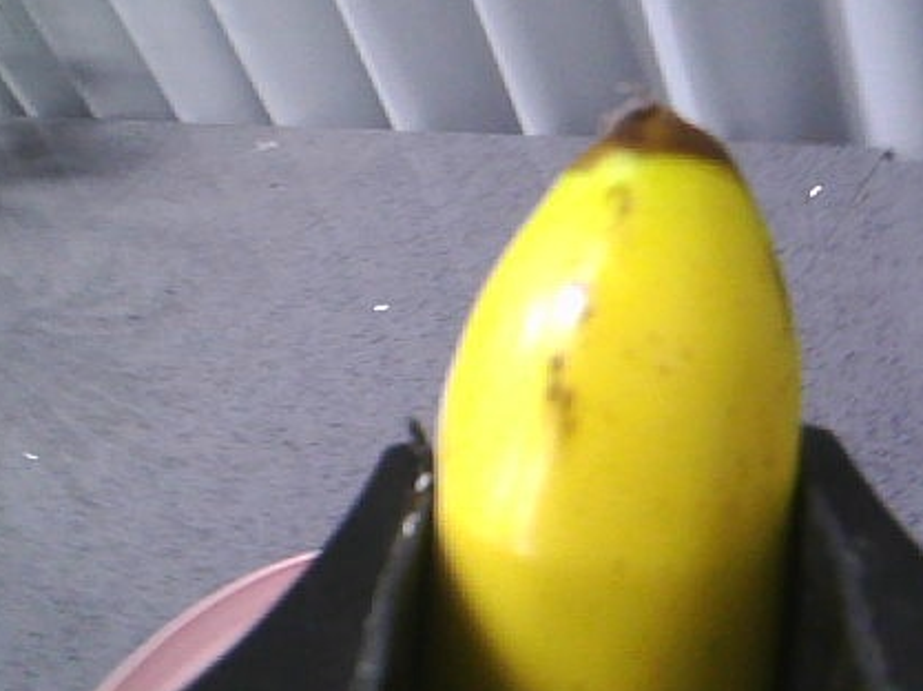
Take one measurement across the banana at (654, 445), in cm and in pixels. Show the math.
Actual size ≈ 3.1 cm
Endpoints: (439, 432), (797, 454)
Size in pixels = sqrt((797 - 439)^2 + (454 - 432)^2) = 359 px
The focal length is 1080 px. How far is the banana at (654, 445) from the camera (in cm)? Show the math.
Distance = focal length * actual size / size in pixels = 1080 * 3.1 / 359 = 9.3 cm
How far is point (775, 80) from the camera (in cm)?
67.3
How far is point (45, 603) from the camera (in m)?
0.539
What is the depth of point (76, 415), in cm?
68.2
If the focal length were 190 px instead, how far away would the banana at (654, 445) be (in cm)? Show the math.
Distance = focal length * actual size / size in pixels = 190 * 3.1 / 359 = 1.6 cm
